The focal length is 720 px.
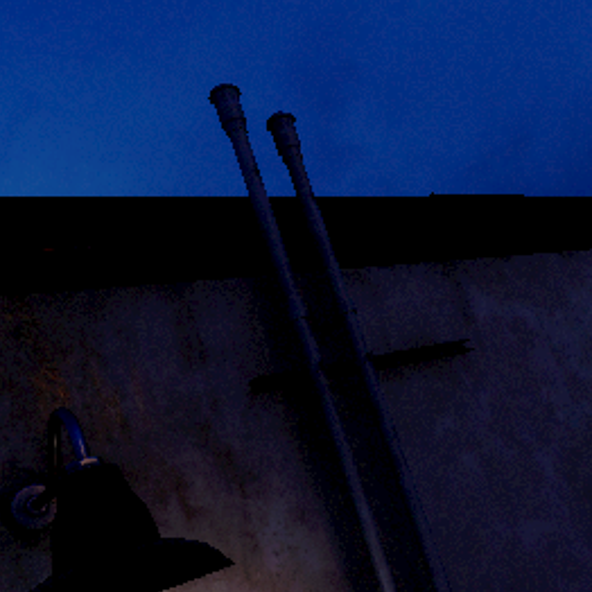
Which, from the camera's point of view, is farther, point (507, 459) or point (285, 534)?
point (507, 459)

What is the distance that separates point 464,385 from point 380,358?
16.7 inches

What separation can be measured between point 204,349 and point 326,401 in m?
0.42

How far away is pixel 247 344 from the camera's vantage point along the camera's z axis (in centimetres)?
244

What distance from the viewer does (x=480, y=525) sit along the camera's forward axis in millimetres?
2573

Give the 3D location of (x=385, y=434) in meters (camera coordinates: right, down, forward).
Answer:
(0.31, 0.48, 2.41)

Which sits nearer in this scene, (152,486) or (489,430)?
(152,486)

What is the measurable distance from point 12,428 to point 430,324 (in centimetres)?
158

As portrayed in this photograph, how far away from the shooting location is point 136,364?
2.23m

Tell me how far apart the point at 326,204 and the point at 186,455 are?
1099 mm

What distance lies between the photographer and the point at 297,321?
243 centimetres

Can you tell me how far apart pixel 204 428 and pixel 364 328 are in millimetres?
769

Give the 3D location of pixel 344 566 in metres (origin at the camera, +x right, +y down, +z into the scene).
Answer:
(0.16, 0.87, 2.25)

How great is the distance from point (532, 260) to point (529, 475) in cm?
109

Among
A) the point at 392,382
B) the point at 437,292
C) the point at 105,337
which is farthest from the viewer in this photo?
the point at 437,292

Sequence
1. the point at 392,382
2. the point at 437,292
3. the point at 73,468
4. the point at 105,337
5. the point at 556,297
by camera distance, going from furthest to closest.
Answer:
the point at 556,297 → the point at 437,292 → the point at 392,382 → the point at 105,337 → the point at 73,468

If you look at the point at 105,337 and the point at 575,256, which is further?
the point at 575,256

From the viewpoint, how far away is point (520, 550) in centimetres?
261

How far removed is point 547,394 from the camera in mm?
3050

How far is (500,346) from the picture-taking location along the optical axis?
3.03 m

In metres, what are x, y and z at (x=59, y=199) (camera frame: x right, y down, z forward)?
(-0.67, -0.27, 2.26)

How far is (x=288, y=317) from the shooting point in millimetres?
2451

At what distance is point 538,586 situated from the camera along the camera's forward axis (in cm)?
258
